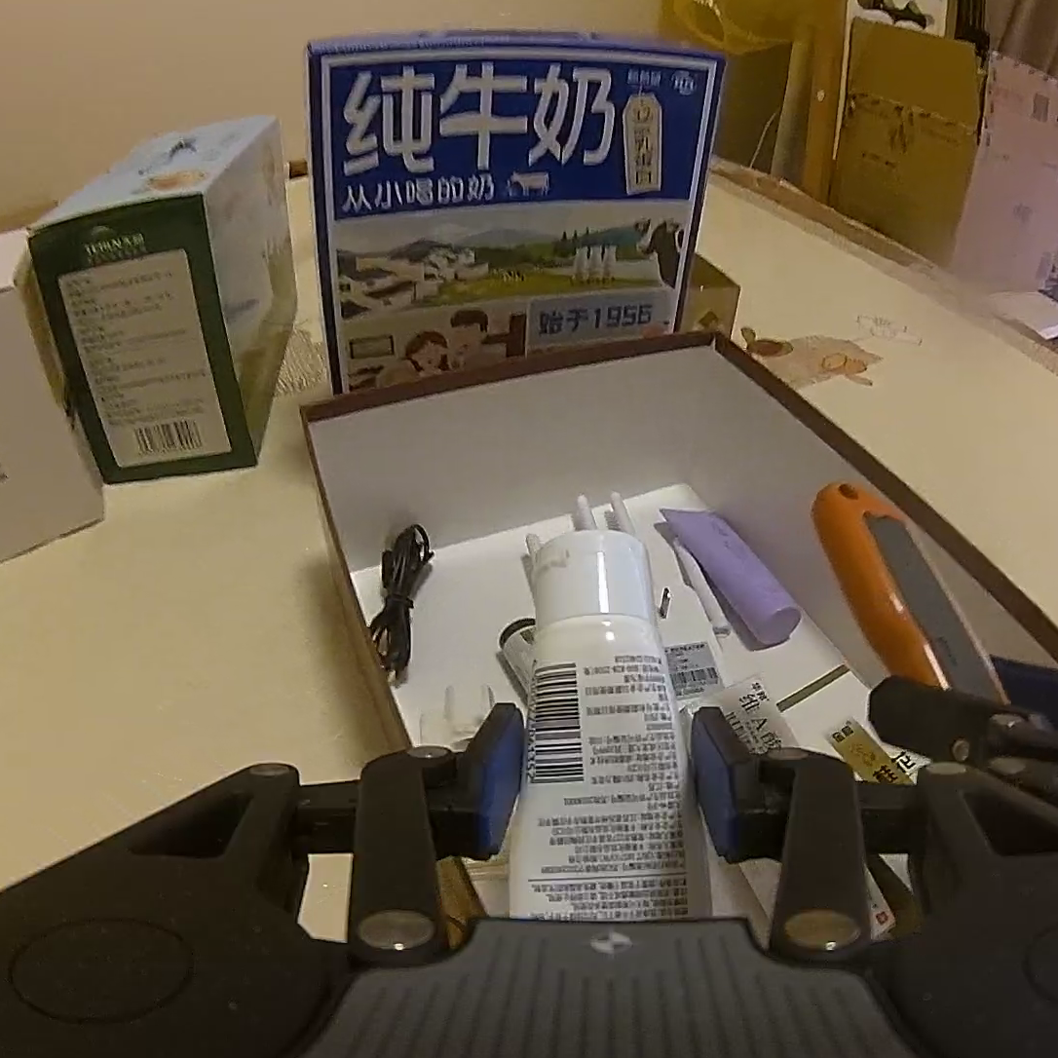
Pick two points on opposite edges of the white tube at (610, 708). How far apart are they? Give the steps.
True size ~ 3.1 cm
Edge pixels: (528, 708), (677, 708)
Size in the image = 677 - 528 = 149 px
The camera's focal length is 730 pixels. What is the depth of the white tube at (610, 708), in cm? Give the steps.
Depth = focal length * true size / size in the image = 730 * 3.1 / 149 = 15.2 cm
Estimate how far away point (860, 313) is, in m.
0.756
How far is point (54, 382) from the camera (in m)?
0.345
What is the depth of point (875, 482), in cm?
33.6
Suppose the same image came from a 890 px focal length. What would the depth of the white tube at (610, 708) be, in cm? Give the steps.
Depth = focal length * true size / size in the image = 890 * 3.1 / 149 = 18.5 cm
